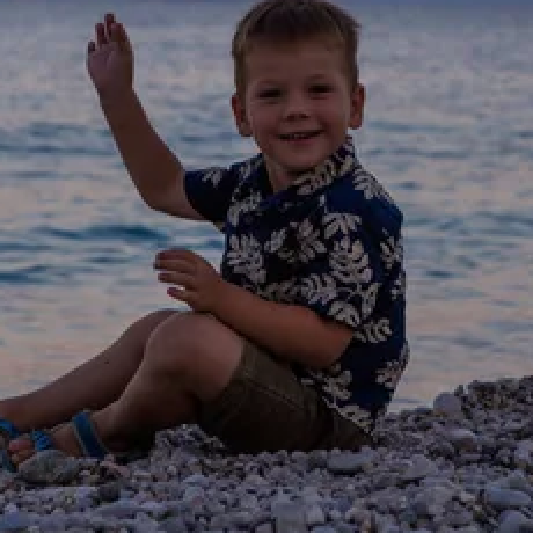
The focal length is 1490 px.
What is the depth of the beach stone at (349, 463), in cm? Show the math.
Edge pixels: (325, 464), (372, 461)
Actual size ~ 13.0 cm
Size in the image = sqrt((372 - 325)**2 + (464 - 461)**2) = 47 px
Depth = focal length * actual size / size in the image = 1490 * 13.0 / 47 = 412.1 cm
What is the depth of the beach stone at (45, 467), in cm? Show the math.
Edge pixels: (16, 469), (83, 465)
Actual size ~ 19.0 cm
Size in the image = sqrt((83 - 16)**2 + (469 - 465)**2) = 67 px
Depth = focal length * actual size / size in the image = 1490 * 19.0 / 67 = 422.5 cm
